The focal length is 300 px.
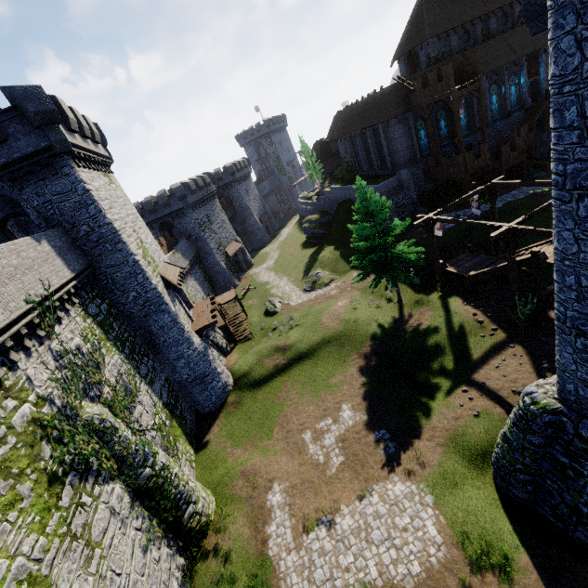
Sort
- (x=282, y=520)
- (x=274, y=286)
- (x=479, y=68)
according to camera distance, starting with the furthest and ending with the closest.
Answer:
1. (x=274, y=286)
2. (x=479, y=68)
3. (x=282, y=520)

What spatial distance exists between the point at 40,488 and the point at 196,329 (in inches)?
591

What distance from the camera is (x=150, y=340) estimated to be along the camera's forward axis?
21909mm

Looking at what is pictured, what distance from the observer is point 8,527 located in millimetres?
7942

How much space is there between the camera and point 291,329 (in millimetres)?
29268

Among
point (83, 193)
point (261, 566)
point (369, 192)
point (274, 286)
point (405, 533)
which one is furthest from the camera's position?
point (274, 286)

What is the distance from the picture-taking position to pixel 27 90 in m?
15.2

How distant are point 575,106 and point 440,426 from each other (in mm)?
14621

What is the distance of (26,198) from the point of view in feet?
56.2

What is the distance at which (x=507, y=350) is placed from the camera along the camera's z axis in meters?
17.4

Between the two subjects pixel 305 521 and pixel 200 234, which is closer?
pixel 305 521

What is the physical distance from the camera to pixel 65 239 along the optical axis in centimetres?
1757

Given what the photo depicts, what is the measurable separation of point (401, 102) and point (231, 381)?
115ft

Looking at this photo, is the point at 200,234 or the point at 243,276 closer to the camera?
the point at 200,234

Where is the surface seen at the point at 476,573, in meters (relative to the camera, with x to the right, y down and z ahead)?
(6.37, 9.73, 10.38)

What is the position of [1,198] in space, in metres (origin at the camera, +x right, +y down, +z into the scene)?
(-17.37, -5.68, 17.64)

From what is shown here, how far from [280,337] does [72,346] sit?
16993mm

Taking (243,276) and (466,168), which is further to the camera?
(243,276)

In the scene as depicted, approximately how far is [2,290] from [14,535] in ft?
26.4

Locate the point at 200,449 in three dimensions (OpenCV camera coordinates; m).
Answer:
(-6.56, 10.85, 20.86)

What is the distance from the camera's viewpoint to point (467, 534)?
11341mm

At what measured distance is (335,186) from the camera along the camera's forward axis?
45500 mm

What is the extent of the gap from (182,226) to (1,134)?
2877cm
